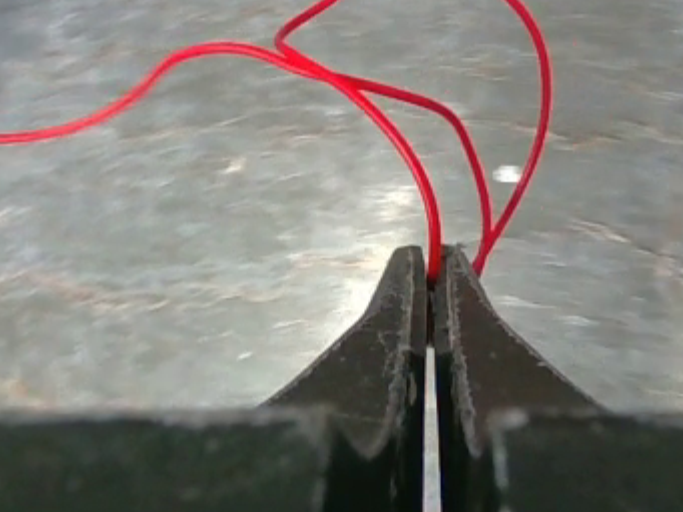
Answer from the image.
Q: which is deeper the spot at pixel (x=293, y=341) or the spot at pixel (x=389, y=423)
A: The spot at pixel (x=293, y=341)
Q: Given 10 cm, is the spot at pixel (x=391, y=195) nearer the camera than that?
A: No
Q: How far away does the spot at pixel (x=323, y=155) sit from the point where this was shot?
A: 27.3 cm
